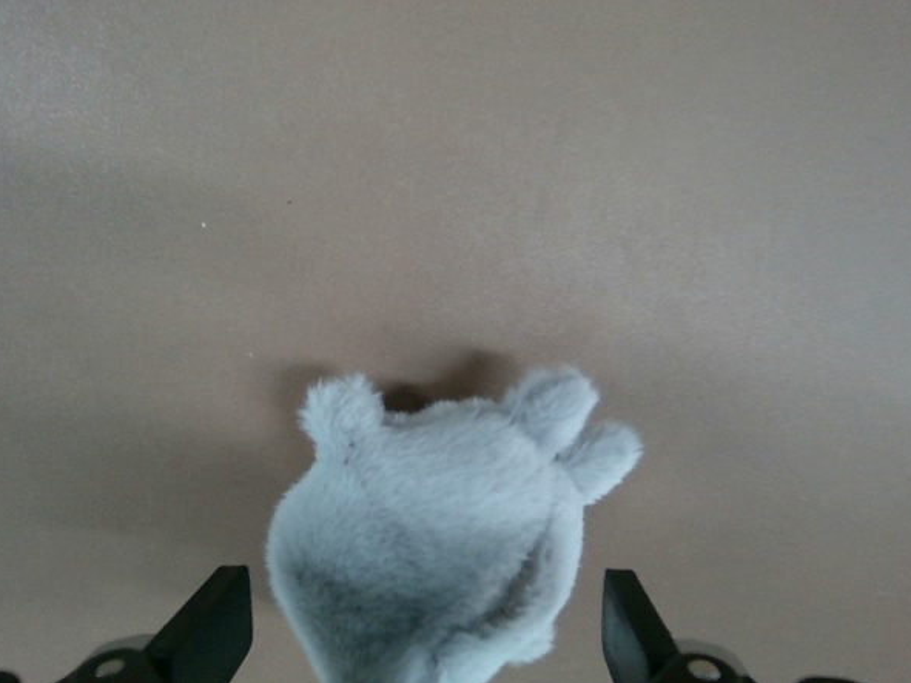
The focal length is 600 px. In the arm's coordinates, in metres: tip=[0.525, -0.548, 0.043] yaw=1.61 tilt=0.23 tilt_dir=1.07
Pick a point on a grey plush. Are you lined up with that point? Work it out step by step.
Grey plush: pixel (429, 563)
Where the gripper would land: (426, 602)
Error right in the image ≈ -0.001 m
Error up in the image ≈ 0.019 m
Image right, in the arm's axes = (cos(yaw), sin(yaw)) = (cos(1.61), sin(1.61)) = (-0.039, 0.999)
Image up, in the arm's axes = (-sin(yaw), cos(yaw)) = (-0.999, -0.039)
Move = error right * image right + error up * image up = -0.001 * (-0.039, 0.999) + 0.019 * (-0.999, -0.039) = (-0.019, -0.002) m
Goal = tip + move = (0.525, -0.548) + (-0.019, -0.002) = (0.506, -0.550) m
Distance to move = sqrt((-0.019)^2 + (-0.002)^2) = 0.019 m
Lined up (within 0.02 m)? 0.019 < 0.02, so yes
